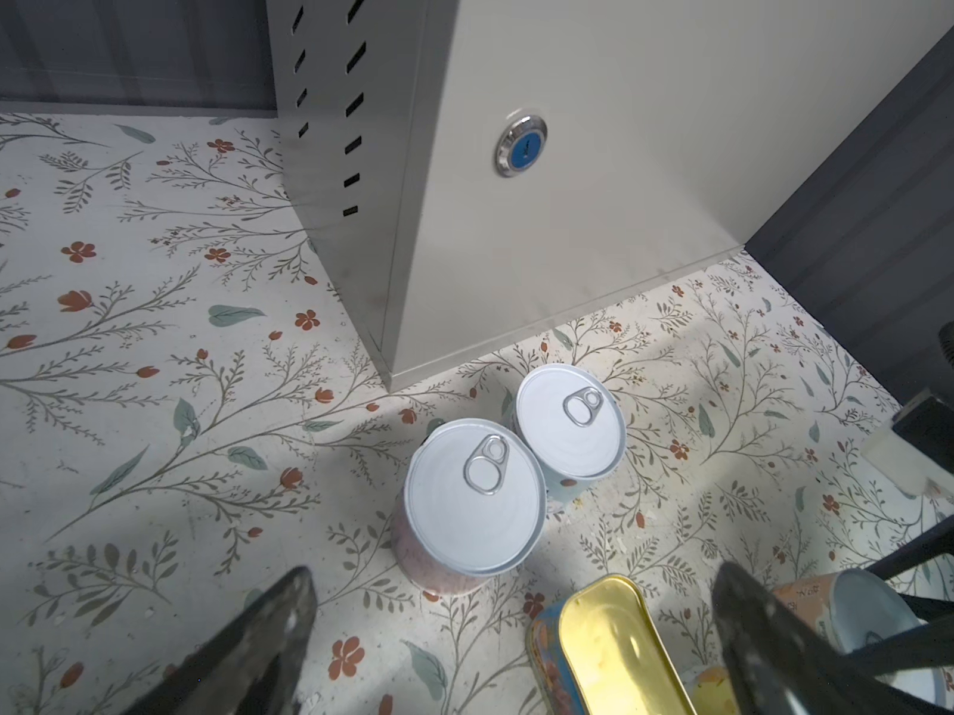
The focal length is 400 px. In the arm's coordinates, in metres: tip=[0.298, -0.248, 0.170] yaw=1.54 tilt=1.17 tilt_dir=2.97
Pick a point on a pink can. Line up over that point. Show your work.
Pink can: pixel (474, 495)
Spot straight below the gripper: (412, 653)
Gap right in the image ~ 0.014 m
Gap up in the image ~ 0.058 m
Image right, in the arm's axes = (cos(yaw), sin(yaw)) = (cos(1.54), sin(1.54)) = (0.031, 1.000)
Image up, in the arm's axes = (-sin(yaw), cos(yaw)) = (-1.000, 0.031)
Move = gap right * image right + gap up * image up = 0.014 * (0.031, 1.000) + 0.058 * (-1.000, 0.031) = (-0.058, 0.016) m
New position = tip + move = (0.298, -0.248) + (-0.058, 0.016) = (0.240, -0.232) m
Length of the move = sqrt((-0.058)**2 + 0.016**2) = 0.060 m
Already lined up (within 0.02 m)? 0.060 >= 0.02, so no
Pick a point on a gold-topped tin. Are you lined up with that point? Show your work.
Gold-topped tin: pixel (615, 644)
Spot straight below the gripper: (412, 653)
Gap right in the image ~ 0.092 m
Gap up in the image ~ 0.002 m
Image right, in the arm's axes = (cos(yaw), sin(yaw)) = (cos(1.54), sin(1.54)) = (0.031, 1.000)
Image up, in the arm's axes = (-sin(yaw), cos(yaw)) = (-1.000, 0.031)
Move = gap right * image right + gap up * image up = 0.092 * (0.031, 1.000) + 0.002 * (-1.000, 0.031) = (0.001, 0.092) m
New position = tip + move = (0.298, -0.248) + (0.001, 0.092) = (0.299, -0.156) m
Length of the move = sqrt(0.001**2 + 0.092**2) = 0.092 m
Lined up (within 0.02 m)? 0.092 >= 0.02, so no
